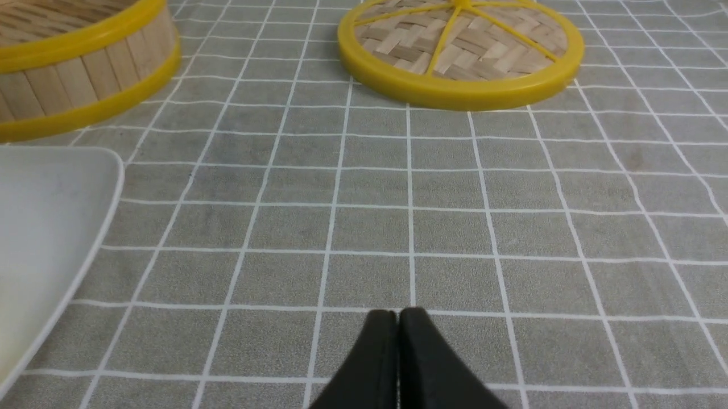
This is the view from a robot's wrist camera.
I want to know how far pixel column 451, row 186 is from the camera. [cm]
Around 34 cm.
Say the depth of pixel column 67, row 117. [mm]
Around 383 mm.
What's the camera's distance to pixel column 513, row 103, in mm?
Around 410 mm.
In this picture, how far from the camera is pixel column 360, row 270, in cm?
Around 29 cm.
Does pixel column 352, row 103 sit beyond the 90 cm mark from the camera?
No.
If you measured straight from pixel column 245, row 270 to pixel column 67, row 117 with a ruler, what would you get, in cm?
Around 21 cm.
